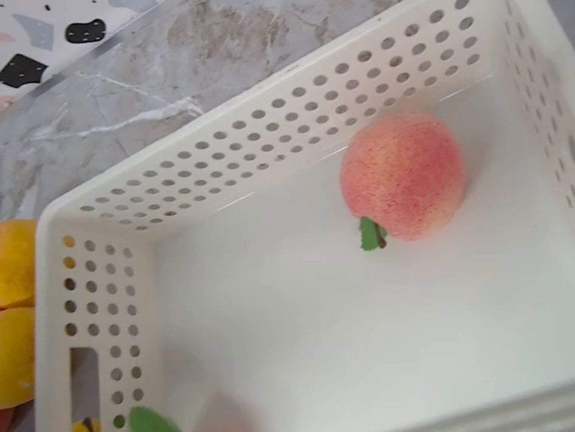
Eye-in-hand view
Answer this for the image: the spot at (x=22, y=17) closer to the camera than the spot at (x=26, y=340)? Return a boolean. false
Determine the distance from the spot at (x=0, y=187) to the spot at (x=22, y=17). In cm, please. 17.1 cm
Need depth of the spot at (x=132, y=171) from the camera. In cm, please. 29.5 cm
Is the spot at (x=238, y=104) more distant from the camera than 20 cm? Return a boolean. true
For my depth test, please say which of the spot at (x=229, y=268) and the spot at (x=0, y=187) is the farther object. the spot at (x=0, y=187)
